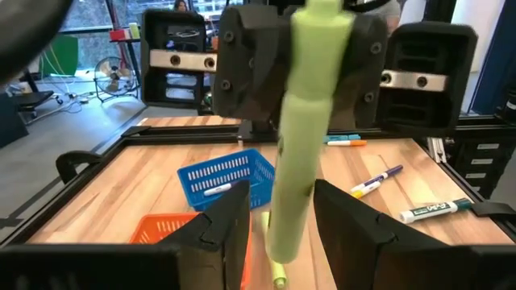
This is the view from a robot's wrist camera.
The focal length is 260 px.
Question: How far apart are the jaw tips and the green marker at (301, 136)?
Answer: approximately 2.7 cm

